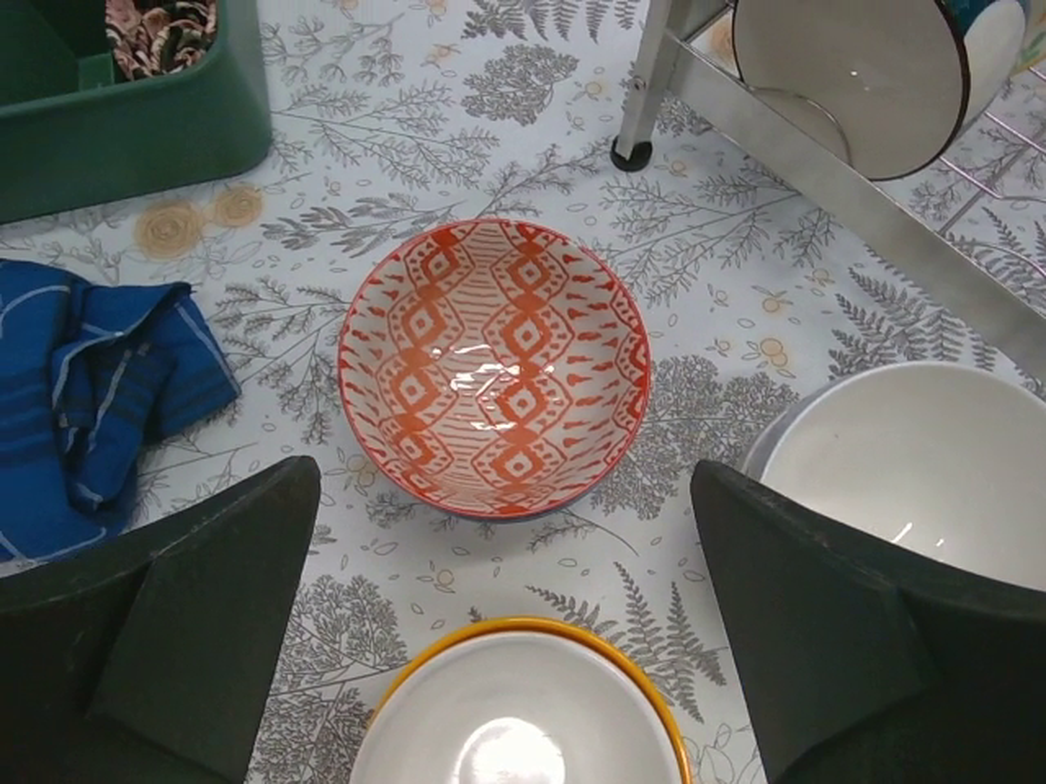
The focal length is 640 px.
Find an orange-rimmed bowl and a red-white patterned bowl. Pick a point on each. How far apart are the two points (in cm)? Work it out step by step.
Orange-rimmed bowl: pixel (520, 701), depth ≈ 26.3 cm
Red-white patterned bowl: pixel (496, 350), depth ≈ 28.8 cm
Difference across the image ≈ 14.7 cm
Depth difference = 28.8 - 26.3 = 2.5 cm
Distance = sqrt(difference across the image^2 + depth difference^2) = sqrt(14.7^2 + 2.5^2) = 14.9 cm
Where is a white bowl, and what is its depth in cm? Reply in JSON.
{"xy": [920, 453], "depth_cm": 26.0}
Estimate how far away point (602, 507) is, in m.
0.312
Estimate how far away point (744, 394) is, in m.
0.326
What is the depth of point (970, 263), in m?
0.260
